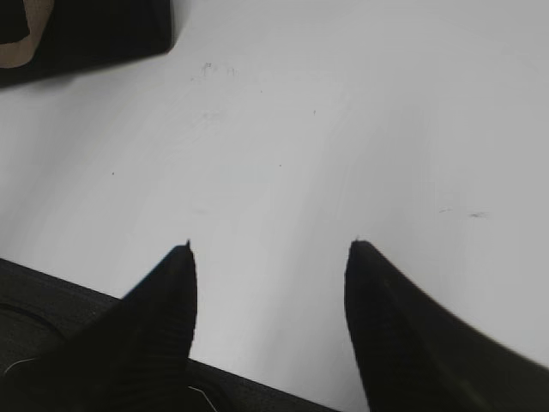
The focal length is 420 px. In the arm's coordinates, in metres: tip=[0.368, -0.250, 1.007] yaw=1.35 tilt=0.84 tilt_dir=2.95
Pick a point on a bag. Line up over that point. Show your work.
Bag: at (86, 33)
Where the gripper would land: (279, 338)
Error right in the image: about -0.172 m
Error up in the image: about 0.266 m
Image right, in the arm's axes = (cos(yaw), sin(yaw)) = (cos(1.35), sin(1.35)) = (0.219, 0.976)
Image up, in the arm's axes = (-sin(yaw), cos(yaw)) = (-0.976, 0.219)
Move = error right * image right + error up * image up = -0.172 * (0.219, 0.976) + 0.266 * (-0.976, 0.219) = (-0.297, -0.110) m
Goal = tip + move = (0.368, -0.250) + (-0.297, -0.110) = (0.071, -0.360) m
Distance to move = sqrt((-0.297)^2 + (-0.110)^2) = 0.317 m
Lined up to begin with (within 0.02 m)? 0.317 >= 0.02, so no
